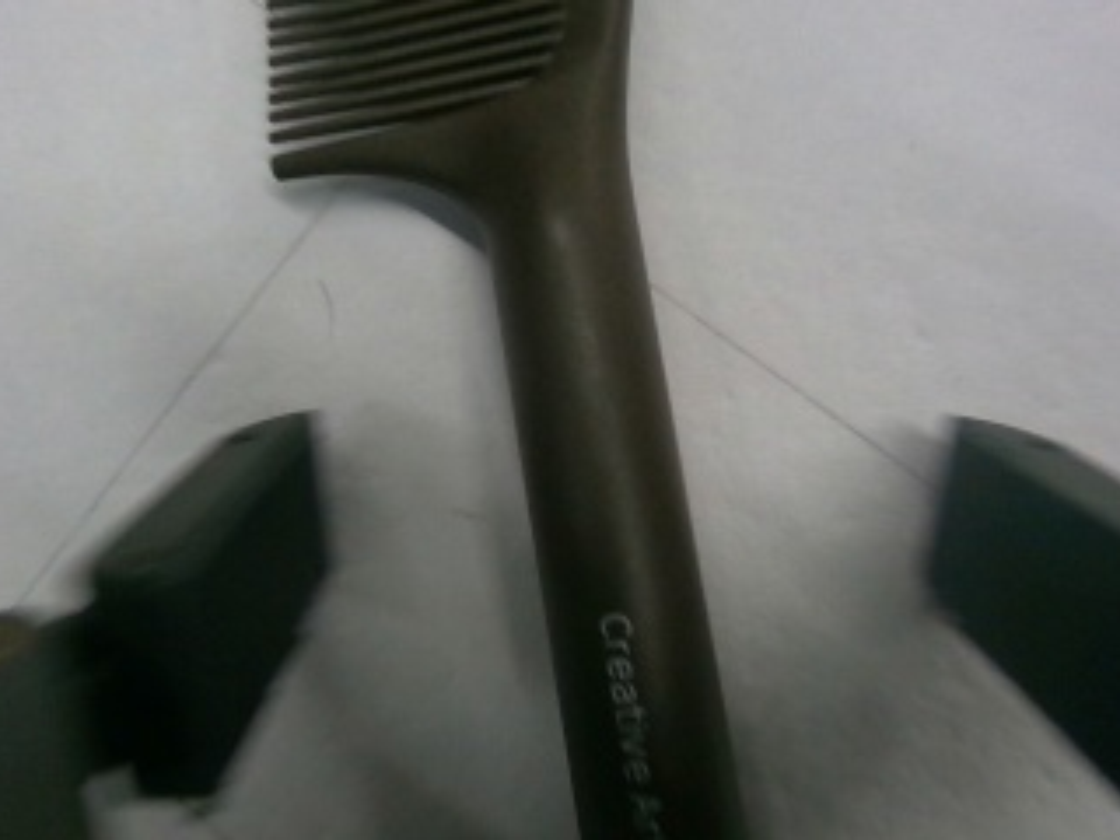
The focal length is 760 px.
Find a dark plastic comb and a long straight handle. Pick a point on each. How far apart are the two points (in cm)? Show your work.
Dark plastic comb: at (449, 96), depth ≈ 9.8 cm
Long straight handle: at (600, 453), depth ≈ 8.7 cm
Difference in the image plane ≈ 4.9 cm
Depth difference = 9.8 - 8.7 = 1.1 cm
Distance = √(difference in the image plane² + depth difference²) = √(4.9² + 1.1²) = 5.0 cm
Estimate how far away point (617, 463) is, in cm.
8.7
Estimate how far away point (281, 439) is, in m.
0.08
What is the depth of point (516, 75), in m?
0.10
